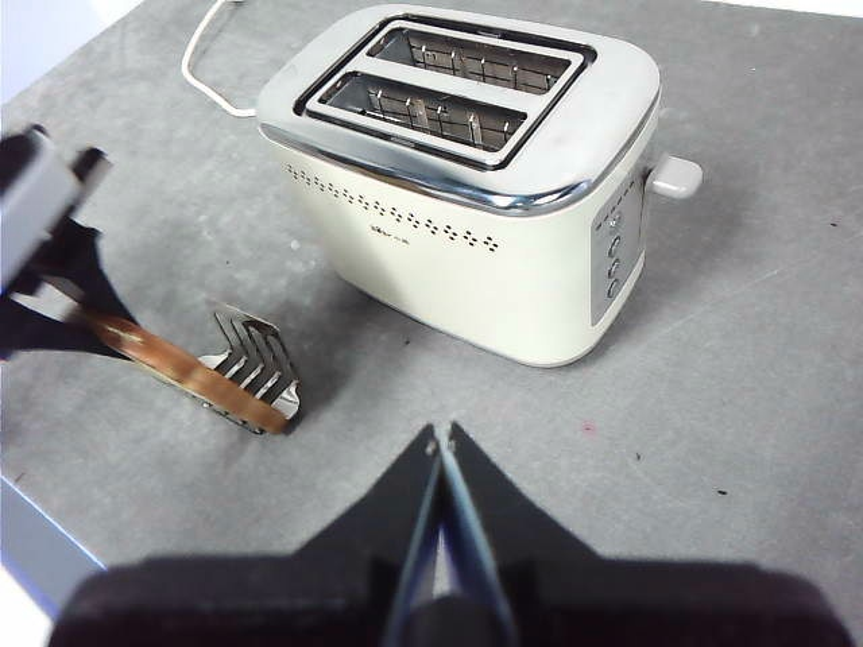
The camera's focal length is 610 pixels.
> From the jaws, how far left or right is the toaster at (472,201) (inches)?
right by 0.6
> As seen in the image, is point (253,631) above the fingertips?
no
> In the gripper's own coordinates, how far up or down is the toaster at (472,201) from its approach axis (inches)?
up by 0.6
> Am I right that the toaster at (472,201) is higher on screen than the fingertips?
yes
